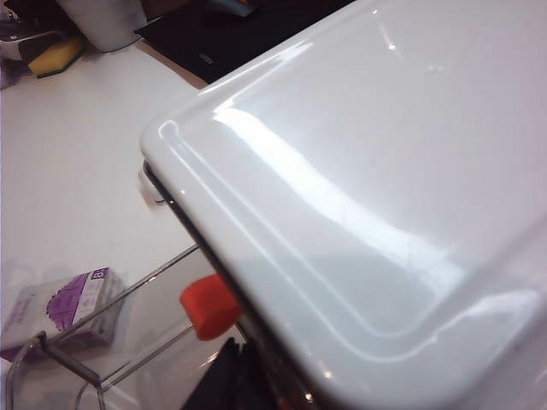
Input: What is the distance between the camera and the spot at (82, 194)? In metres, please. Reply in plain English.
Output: The camera is 0.43 m from the spot at (82, 194).
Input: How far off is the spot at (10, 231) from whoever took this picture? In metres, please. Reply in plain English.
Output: 0.42 m from the camera.
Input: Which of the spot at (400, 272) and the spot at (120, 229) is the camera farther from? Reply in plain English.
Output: The spot at (120, 229) is more distant.
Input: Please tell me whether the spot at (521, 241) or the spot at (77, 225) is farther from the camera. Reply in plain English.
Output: I think the spot at (77, 225).
